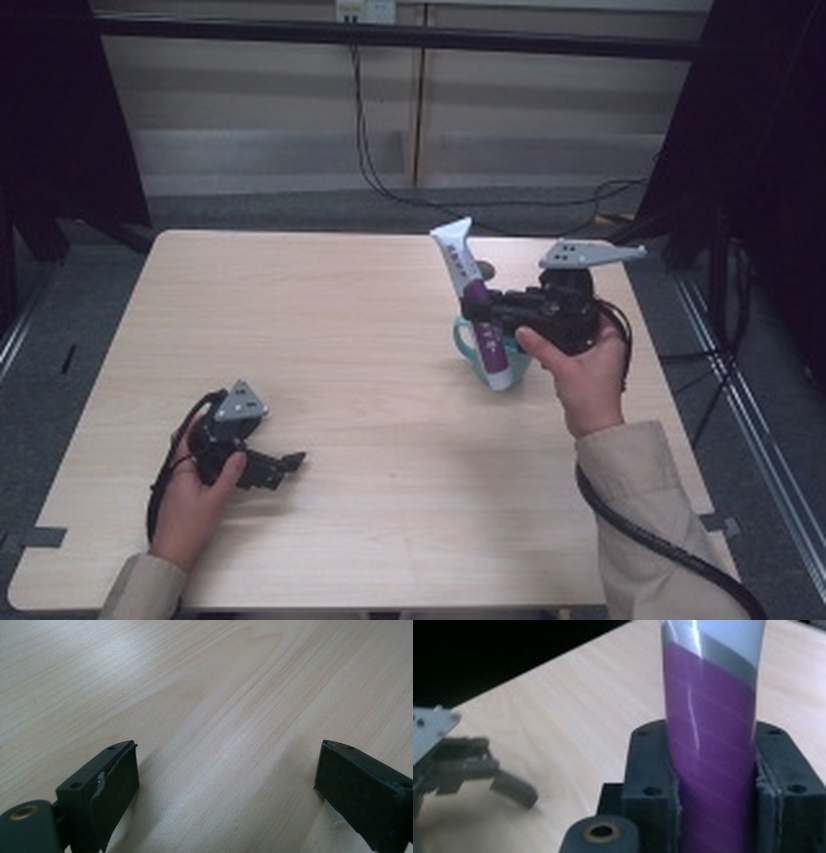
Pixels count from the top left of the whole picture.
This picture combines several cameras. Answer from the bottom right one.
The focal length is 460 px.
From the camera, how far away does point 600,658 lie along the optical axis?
0.595 metres

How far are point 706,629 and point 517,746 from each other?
442 millimetres

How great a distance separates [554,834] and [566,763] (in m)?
0.088

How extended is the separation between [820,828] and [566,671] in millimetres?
540

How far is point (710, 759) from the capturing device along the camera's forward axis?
0.079 meters

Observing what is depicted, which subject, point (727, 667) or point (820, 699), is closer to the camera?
point (727, 667)

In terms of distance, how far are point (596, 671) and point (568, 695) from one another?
0.169 feet

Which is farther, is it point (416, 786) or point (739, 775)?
point (416, 786)

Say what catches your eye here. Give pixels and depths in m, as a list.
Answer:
- toothpaste tube [714,691]: 0.076 m

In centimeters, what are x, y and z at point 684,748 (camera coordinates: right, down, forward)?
(1.2, 0.2, 8.1)

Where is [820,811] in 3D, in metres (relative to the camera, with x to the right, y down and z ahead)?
(0.033, 0.012, 0.072)

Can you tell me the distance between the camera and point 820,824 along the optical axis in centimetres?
7.2

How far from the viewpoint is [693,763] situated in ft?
0.263

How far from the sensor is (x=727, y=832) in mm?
80

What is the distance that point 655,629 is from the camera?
62.1 centimetres

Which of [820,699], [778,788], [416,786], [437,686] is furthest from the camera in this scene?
[437,686]

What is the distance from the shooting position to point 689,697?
3.07 inches

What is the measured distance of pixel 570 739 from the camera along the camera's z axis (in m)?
0.482
